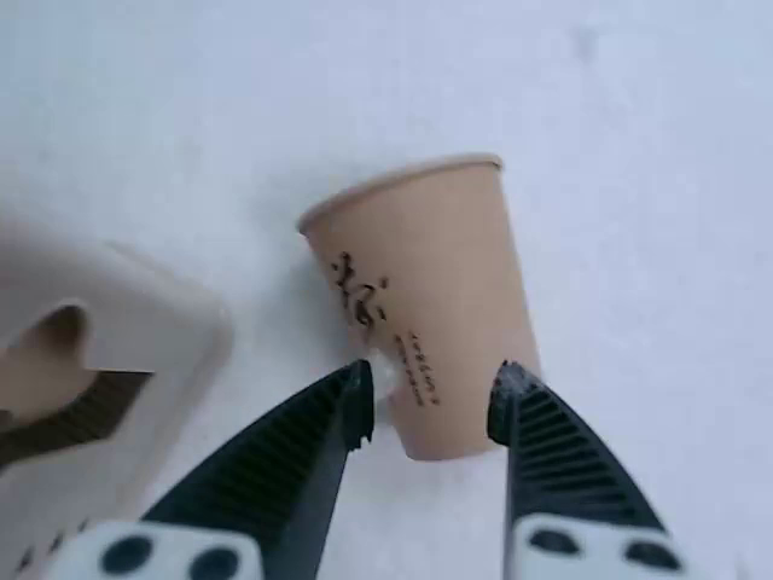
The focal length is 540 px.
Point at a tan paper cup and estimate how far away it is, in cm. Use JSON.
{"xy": [412, 247], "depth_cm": 15.7}
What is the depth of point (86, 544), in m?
0.074
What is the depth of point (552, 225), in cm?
23.2
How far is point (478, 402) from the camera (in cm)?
16.7
